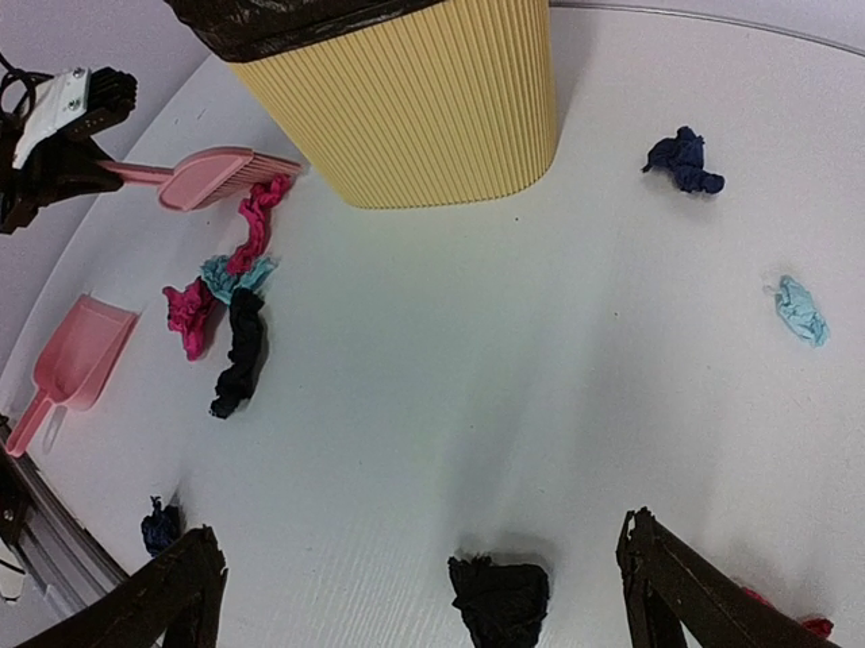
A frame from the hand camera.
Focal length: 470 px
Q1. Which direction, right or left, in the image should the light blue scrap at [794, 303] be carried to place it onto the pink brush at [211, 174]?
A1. left

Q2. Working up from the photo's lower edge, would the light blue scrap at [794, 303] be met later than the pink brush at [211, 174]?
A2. no

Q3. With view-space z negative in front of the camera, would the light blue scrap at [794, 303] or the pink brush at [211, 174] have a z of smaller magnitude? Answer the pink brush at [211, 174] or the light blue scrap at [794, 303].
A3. the light blue scrap

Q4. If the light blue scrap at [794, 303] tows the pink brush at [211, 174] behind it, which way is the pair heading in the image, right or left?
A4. right

